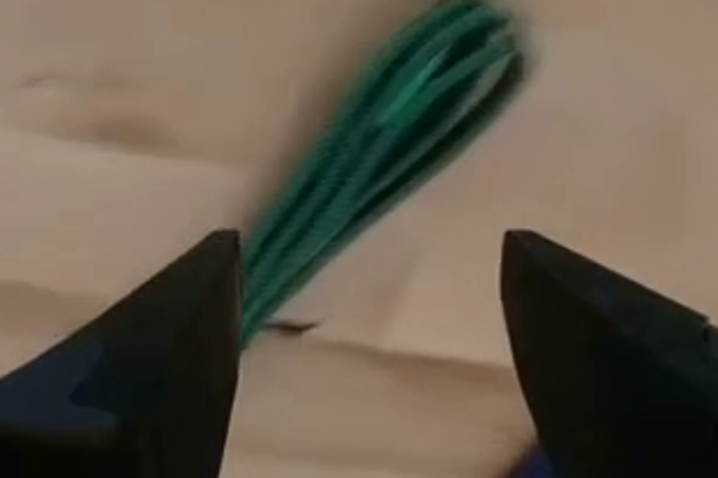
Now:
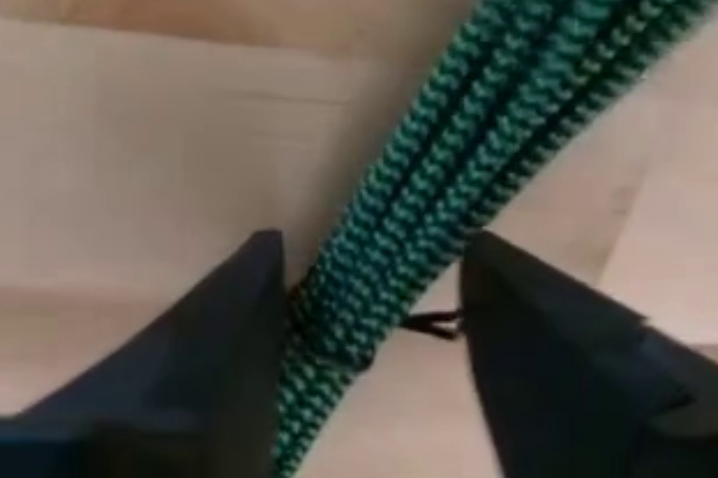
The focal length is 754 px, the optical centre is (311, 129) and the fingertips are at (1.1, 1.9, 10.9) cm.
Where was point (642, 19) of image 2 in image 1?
[402, 166]
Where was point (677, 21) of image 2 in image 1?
[424, 168]
